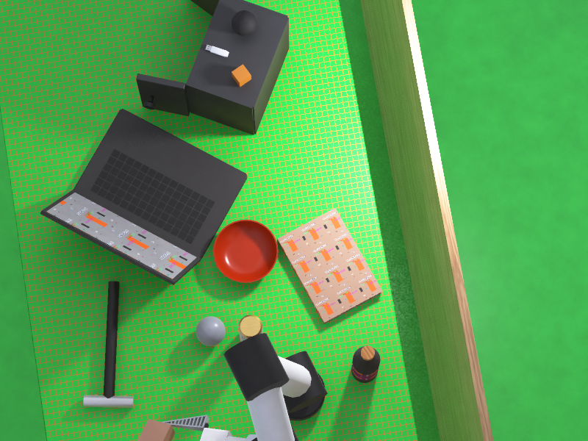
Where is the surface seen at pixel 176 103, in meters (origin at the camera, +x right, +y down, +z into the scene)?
(-0.267, -0.266, 4.947)

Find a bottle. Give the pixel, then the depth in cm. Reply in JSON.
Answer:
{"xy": [365, 364], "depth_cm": 472.8}

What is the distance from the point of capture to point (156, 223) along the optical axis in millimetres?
4967

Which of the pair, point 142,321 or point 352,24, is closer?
point 142,321

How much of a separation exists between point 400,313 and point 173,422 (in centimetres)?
131.4

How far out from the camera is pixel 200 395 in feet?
16.041

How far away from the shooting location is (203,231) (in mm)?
4963

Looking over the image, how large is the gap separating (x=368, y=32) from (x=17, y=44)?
1146mm

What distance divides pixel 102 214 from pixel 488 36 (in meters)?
1.466

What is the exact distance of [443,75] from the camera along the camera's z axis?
19.350 feet

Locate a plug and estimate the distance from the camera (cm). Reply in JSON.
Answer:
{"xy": [217, 51], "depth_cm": 483.2}

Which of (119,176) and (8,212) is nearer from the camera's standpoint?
(119,176)

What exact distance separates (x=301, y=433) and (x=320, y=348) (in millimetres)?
198

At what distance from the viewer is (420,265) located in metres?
5.443

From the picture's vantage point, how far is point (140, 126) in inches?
197.61

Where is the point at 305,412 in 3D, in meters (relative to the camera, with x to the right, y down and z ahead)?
(0.025, 0.427, 4.845)

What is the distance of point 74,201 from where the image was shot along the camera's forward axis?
492.2 cm

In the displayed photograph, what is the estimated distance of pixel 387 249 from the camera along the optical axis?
227.88 inches

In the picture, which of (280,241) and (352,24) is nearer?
(280,241)
